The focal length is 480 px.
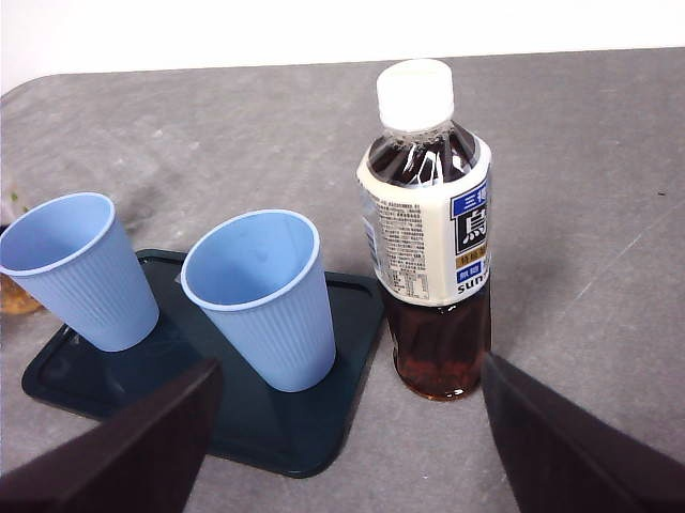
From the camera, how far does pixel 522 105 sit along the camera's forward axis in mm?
541

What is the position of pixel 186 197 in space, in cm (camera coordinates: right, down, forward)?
(-17.9, -6.3, 52.8)

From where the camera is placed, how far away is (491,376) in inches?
4.45

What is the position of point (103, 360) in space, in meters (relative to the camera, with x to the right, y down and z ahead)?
(-0.193, 0.083, 0.378)

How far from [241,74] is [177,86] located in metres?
0.101

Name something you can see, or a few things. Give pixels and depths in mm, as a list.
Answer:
- dark bottle [428,229]: 209 mm
- tray [269,433]: 312 mm

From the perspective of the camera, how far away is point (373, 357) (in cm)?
34.5

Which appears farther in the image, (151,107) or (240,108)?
(151,107)

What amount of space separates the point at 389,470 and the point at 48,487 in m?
0.248

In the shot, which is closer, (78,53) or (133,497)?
(133,497)

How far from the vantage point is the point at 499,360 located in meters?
0.115

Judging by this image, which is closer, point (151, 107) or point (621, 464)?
point (621, 464)

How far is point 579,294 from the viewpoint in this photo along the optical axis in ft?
1.155

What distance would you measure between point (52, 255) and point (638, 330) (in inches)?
16.31

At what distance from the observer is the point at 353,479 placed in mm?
288

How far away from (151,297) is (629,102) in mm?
508

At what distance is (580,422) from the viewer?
0.281 feet

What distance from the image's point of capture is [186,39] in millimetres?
742
